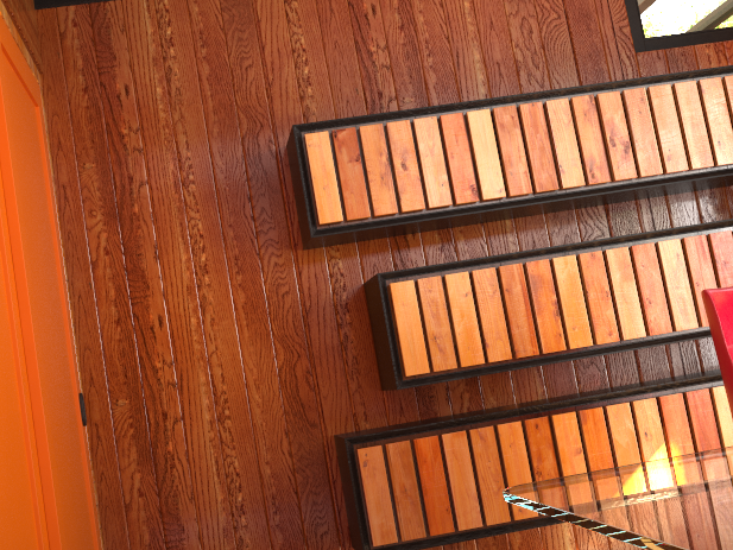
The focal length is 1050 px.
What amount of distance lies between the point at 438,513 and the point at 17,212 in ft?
5.38

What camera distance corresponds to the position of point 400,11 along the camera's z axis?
395 cm

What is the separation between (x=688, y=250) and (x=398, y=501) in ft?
4.30

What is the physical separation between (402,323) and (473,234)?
22.7 inches

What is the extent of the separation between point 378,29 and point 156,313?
4.39 ft

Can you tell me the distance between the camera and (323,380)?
148 inches

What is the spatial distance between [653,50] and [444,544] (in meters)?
2.03

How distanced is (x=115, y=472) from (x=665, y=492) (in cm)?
240

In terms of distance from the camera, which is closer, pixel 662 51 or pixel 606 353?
pixel 606 353

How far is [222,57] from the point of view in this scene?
3.83 m

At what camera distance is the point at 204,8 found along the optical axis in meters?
3.84

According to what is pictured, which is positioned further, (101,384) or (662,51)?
(662,51)

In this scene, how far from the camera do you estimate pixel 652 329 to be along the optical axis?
3.61 meters

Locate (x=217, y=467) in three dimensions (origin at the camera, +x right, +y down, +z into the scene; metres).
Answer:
(-0.52, 0.67, 3.66)

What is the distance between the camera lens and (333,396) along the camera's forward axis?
3747mm

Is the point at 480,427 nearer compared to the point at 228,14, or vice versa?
the point at 480,427

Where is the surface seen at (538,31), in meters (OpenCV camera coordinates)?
(0.65, -0.93, 4.02)

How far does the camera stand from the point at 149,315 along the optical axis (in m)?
3.69

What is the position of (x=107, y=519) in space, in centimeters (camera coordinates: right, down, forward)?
(-89, 84, 359)

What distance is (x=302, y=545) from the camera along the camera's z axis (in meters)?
3.67

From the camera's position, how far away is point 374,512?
3406 mm
